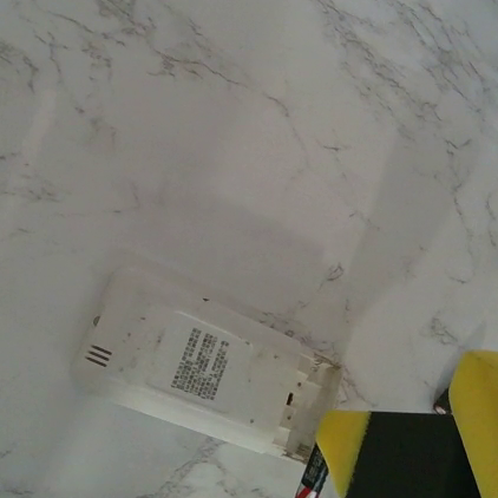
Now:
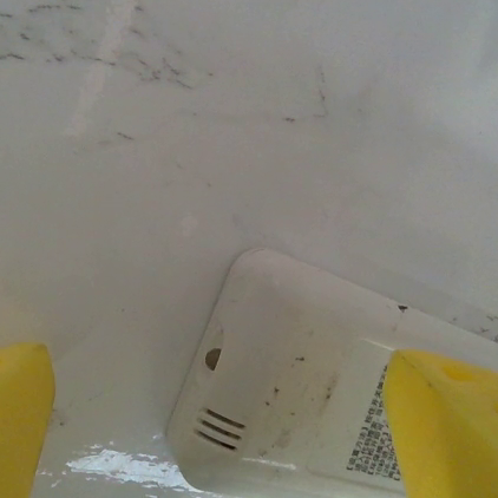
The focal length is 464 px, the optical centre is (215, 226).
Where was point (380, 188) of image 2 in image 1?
[178, 243]
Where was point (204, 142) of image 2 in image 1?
[69, 228]
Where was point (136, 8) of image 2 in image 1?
[25, 165]
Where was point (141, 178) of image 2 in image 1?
[34, 251]
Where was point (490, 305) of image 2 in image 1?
[263, 305]
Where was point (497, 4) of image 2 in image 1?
[238, 135]
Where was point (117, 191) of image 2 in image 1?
[21, 260]
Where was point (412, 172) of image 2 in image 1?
[198, 232]
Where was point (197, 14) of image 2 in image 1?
[59, 163]
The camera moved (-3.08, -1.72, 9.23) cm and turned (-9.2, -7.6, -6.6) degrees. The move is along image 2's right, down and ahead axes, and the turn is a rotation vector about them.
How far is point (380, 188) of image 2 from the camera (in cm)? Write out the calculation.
Match in image 1: (178, 243)
Lens distortion: small
Without the rotation = (178, 243) rotated by (9.2, 7.6, 6.6) degrees = (242, 167)
Disparity in x = 242 - 380 = -138 px
Pixels from centre = 242 - 215 = 27 px
Depth = (focal length * move right - pixels from centre * move ahead) / disparity = (464 * (-3.08) - 27 * 9.23) / (-138) = (-1429.12 - 249.21) / (-138) = -1678.33 / (-138) = 12.2 cm
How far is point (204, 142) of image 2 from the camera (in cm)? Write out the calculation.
Match in image 1: (69, 228)
Lens distortion: small
Without the rotation = (69, 228) rotated by (9.2, 7.6, 6.6) degrees = (138, 141)
Disparity in x = 138 - 204 = -66 px
Pixels from centre = 138 - 215 = -77 px
Depth = (focal length * move right - pixels from centre * move ahead) / disparity = (464 * (-3.08) - (-77) * 9.23) / (-66) = (-1429.12 - (-710.71)) / (-66) = -718.41 / (-66) = 10.9 cm
